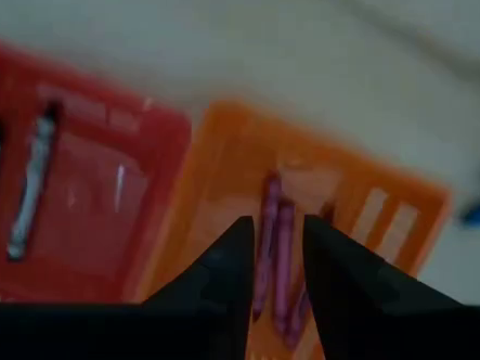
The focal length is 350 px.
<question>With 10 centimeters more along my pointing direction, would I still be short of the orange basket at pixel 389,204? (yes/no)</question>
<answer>No</answer>
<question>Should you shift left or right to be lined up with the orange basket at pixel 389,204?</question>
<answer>right</answer>
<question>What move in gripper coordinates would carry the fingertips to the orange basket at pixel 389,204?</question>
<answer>Right: 6.2 centimeters, down: 2.6 centimeters, forward: 6.6 centimeters</answer>
